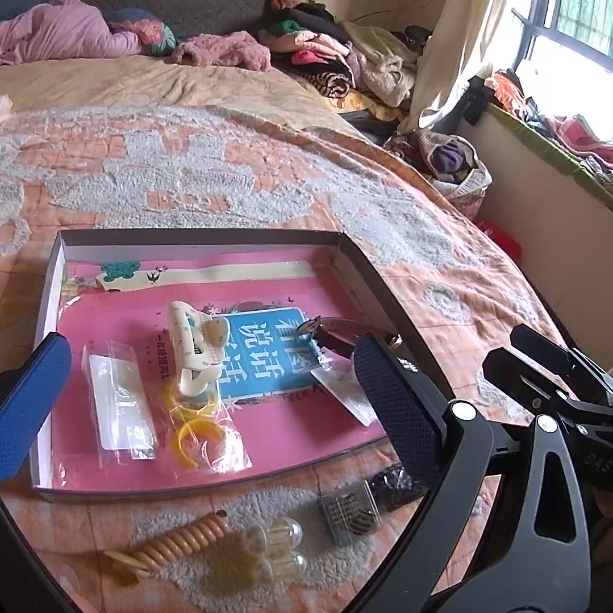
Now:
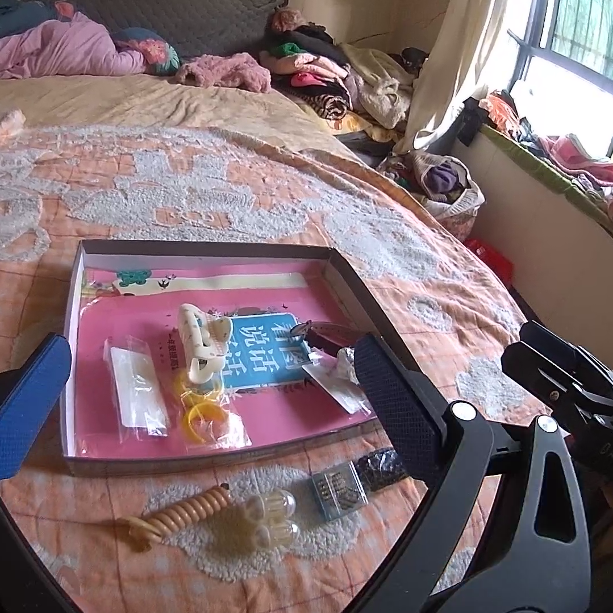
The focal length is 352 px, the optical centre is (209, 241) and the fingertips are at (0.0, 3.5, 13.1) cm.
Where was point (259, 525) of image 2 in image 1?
[260, 559]
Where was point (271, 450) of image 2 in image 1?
[275, 475]
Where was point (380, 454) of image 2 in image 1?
[397, 470]
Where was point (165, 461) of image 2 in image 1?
[150, 493]
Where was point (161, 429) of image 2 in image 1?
[147, 450]
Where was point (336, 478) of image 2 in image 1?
[349, 500]
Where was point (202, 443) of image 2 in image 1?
[194, 468]
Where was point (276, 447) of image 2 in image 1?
[280, 473]
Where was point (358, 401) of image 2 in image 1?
[371, 410]
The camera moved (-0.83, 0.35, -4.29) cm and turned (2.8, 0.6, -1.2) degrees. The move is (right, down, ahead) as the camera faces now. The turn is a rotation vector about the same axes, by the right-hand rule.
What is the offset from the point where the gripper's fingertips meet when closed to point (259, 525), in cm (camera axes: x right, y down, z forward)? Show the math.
Same point in image 1: (260, 559)
Lens distortion: too large to triangulate
Depth ≈ 16.7 cm
Right of the camera ≈ 3.1 cm
Down from the camera ≈ 18.1 cm
Offset = (right, down, depth) - fingertips = (3.1, 18.1, 16.7) - (0.0, 3.5, 13.1) = (3.1, 14.6, 3.6) cm
Between the fingers? no
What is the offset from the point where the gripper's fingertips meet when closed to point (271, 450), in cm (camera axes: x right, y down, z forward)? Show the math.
Same point in image 1: (275, 475)
Lens distortion: too large to triangulate
Depth ≈ 20.6 cm
Right of the camera ≈ 4.2 cm
Down from the camera ≈ 14.3 cm
Offset = (right, down, depth) - fingertips = (4.2, 14.3, 20.6) - (0.0, 3.5, 13.1) = (4.2, 10.8, 7.5) cm
Between the fingers? no
